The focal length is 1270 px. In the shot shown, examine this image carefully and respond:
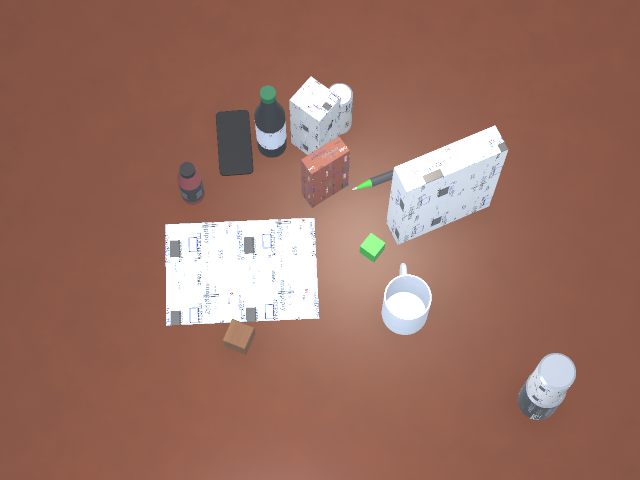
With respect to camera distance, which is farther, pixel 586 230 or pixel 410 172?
pixel 586 230

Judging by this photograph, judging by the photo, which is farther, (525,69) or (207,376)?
(525,69)

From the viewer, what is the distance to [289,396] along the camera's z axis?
2405 millimetres

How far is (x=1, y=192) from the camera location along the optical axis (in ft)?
8.367

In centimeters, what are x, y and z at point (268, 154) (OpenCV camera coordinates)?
(-10.4, -17.3, 256.5)

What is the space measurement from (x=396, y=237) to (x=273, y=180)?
10.97 inches

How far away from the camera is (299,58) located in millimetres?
2657

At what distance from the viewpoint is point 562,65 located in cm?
265.2

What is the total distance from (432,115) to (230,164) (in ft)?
1.406

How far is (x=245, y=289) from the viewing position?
2479mm

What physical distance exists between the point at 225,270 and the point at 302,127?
12.55 inches

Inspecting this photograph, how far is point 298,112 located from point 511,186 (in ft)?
1.534

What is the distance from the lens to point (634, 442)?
2376 millimetres

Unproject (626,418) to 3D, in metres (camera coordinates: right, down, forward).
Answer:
(0.579, 0.337, 2.391)

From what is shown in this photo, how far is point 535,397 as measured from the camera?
2270 mm

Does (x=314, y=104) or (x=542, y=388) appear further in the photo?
(x=314, y=104)

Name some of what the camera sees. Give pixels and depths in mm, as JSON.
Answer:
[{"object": "bottle", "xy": [190, 183], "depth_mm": 2451}, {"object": "box", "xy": [314, 116], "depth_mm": 2393}]

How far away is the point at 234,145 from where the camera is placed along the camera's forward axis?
2578mm
